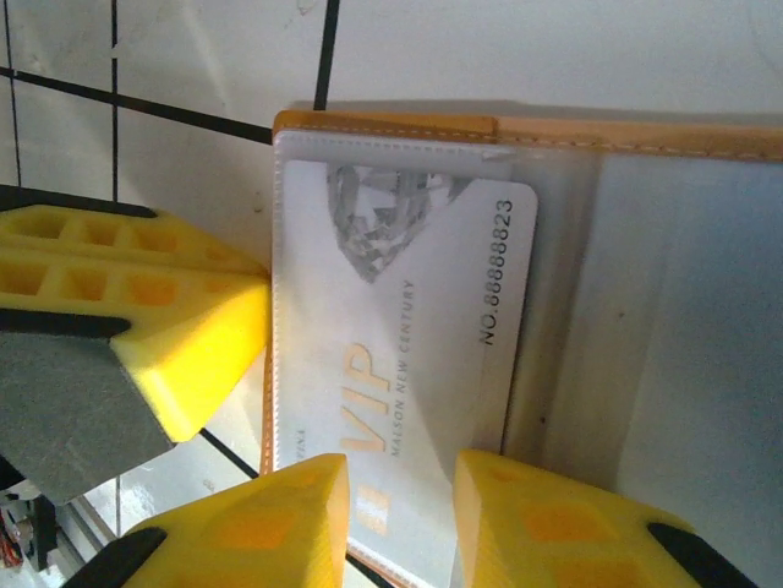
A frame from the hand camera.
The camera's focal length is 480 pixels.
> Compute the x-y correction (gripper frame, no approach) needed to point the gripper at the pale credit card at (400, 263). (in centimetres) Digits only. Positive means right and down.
(+0.0, -3.7)
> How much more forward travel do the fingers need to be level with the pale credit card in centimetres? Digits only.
1.7
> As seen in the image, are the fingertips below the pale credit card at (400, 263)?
yes
